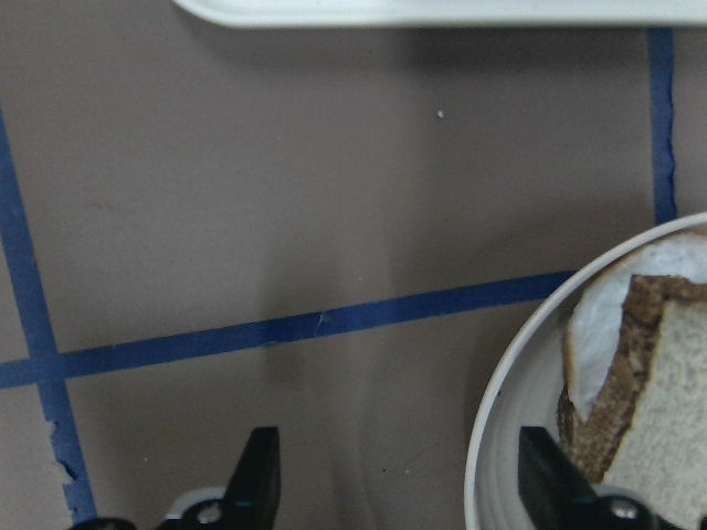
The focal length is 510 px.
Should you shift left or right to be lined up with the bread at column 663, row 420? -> right
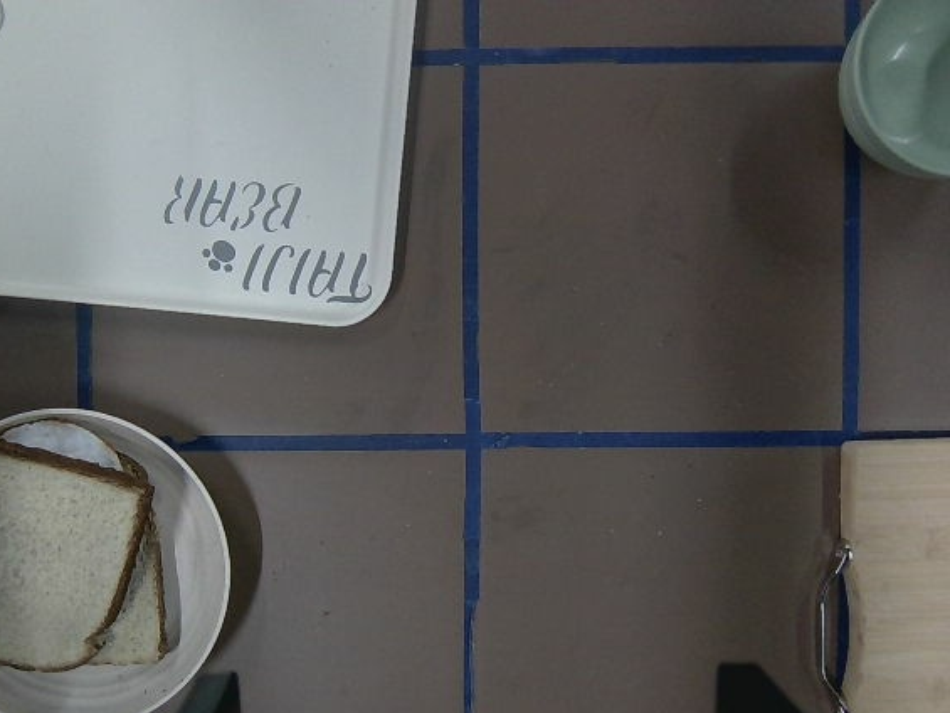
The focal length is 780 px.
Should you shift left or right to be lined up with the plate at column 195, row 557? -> left
